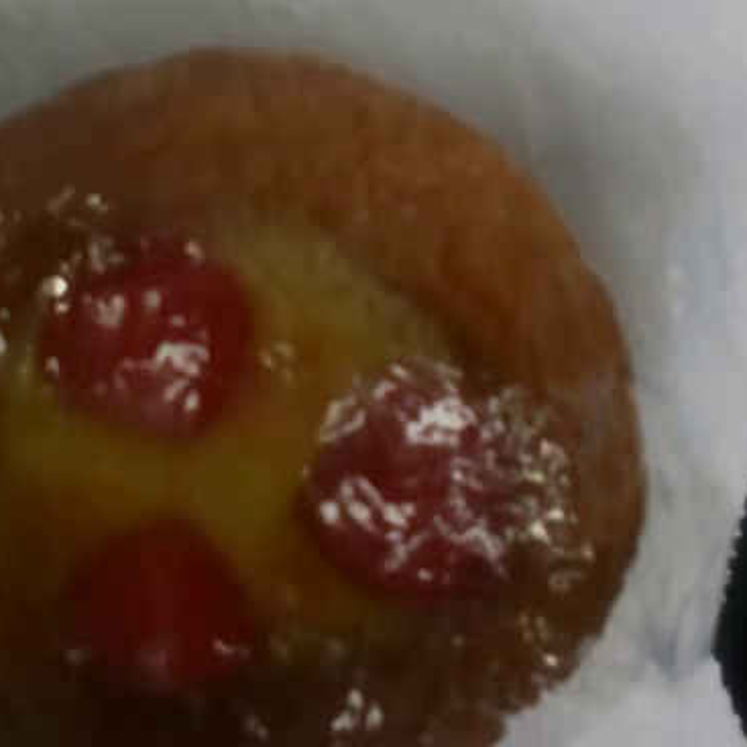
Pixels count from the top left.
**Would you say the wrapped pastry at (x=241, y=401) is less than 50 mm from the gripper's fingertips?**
yes

